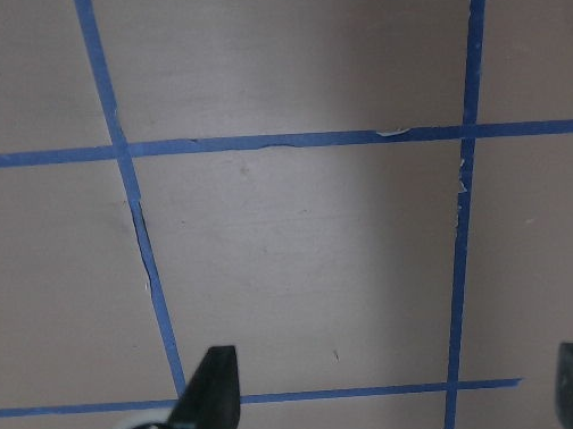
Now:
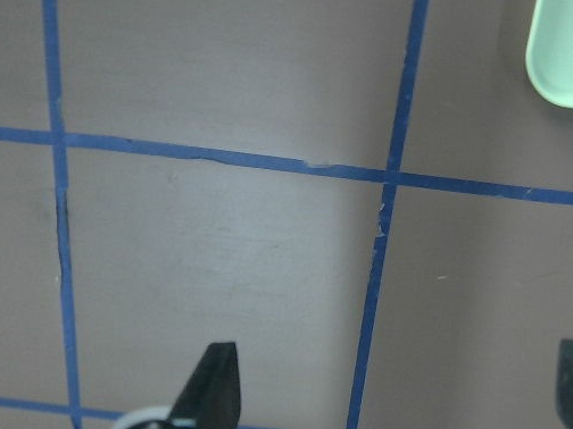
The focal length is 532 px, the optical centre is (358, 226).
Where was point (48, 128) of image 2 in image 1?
[109, 142]
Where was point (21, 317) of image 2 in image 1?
[118, 327]
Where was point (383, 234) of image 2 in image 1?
[466, 189]
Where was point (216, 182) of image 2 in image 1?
[290, 167]
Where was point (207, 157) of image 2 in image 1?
[277, 143]
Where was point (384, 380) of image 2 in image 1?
[478, 326]
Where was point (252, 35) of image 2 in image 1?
[307, 8]
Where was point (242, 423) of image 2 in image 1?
[346, 387]
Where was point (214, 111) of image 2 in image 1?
[277, 96]
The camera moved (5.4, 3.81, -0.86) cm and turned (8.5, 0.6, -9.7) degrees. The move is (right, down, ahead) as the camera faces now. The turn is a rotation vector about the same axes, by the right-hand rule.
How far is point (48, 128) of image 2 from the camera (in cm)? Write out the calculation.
In image 1: (109, 142)
Lens distortion: small
Corrected for the turn = (109, 142) rotated by (-8.5, -0.6, 9.7) degrees = (118, 181)
Parallax in x = 118 - 48 = 70 px
Pixels from centre = 118 - 358 = -240 px
Depth = (focal length * move right - pixels from centre * move ahead) / parallax = (532 * 5.4 - (-240) * (-0.86)) / 70 = (2872.8 - 206.4) / 70 = 2666.4 / 70 = 38.1 cm
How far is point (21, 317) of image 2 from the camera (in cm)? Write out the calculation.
In image 1: (118, 327)
Lens distortion: small
Corrected for the turn = (118, 327) rotated by (-8.5, -0.6, 9.7) degrees = (82, 367)
Parallax in x = 82 - 21 = 61 px
Pixels from centre = 82 - 358 = -276 px
Depth = (focal length * move right - pixels from centre * move ahead) / parallax = (532 * 5.4 - (-276) * (-0.86)) / 61 = (2872.8 - 237.36) / 61 = 2635.44 / 61 = 43.2 cm
